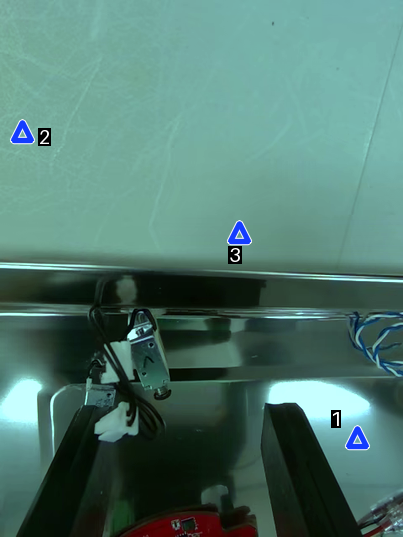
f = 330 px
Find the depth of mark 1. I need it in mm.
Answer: approx. 162 mm
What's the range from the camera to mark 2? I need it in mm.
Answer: approx. 102 mm
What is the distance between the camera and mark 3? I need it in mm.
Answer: approx. 121 mm
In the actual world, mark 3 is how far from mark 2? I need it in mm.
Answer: approx. 79 mm
